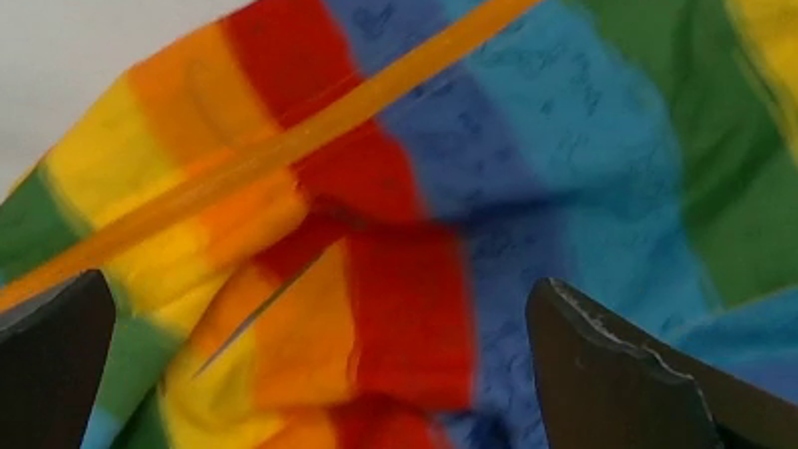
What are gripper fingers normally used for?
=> Grasping and holding objects
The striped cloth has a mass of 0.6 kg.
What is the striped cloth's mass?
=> The striped cloth has a mass of 0.6 kg.
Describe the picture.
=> A rumpled cloth with rainbow-coloured stripes lies on a pale surface, with a long thin orange strip crossing above it and two dark gripper fingers at the lower edges.
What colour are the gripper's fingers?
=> Black
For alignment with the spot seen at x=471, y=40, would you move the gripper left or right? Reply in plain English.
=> With respect to the fingers, the spot seen at x=471, y=40 is located on the right.
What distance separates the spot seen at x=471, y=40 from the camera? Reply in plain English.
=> The spot seen at x=471, y=40 has a depth from the camera of 38.3 centimetres.
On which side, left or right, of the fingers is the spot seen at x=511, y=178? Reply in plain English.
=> With respect to the fingers, the spot seen at x=511, y=178 is located on the right.
